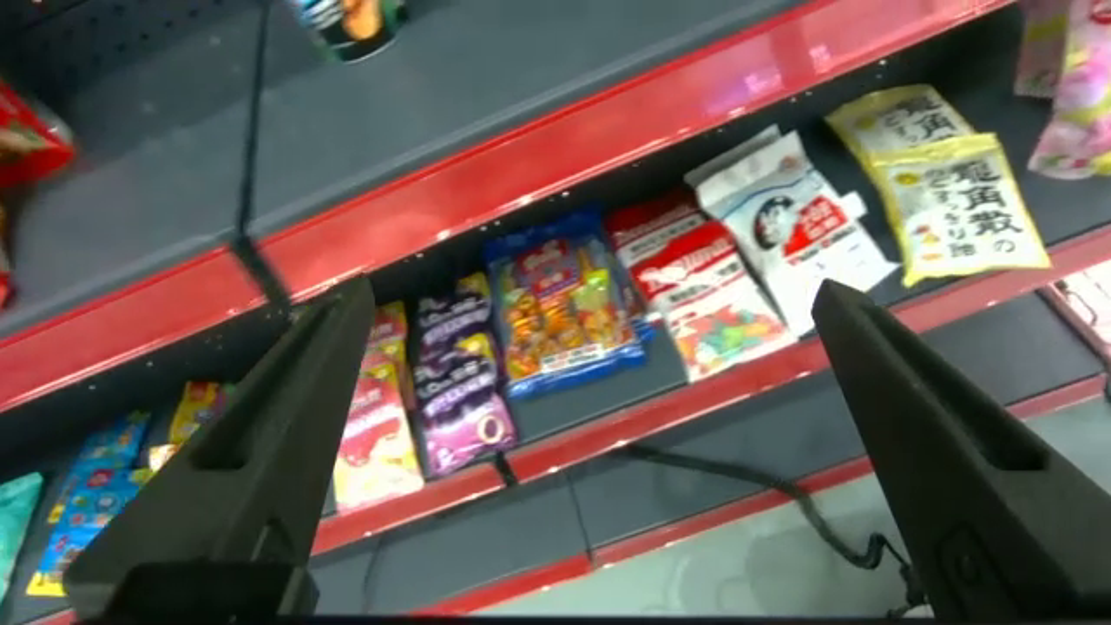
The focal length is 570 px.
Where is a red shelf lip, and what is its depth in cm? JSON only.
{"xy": [830, 35], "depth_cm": 28.0}
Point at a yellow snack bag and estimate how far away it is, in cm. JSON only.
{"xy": [962, 224], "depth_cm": 61.3}
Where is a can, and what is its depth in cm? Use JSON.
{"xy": [353, 26], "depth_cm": 36.0}
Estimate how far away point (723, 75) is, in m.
0.284
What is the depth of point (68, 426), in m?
0.864
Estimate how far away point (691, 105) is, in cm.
28.9
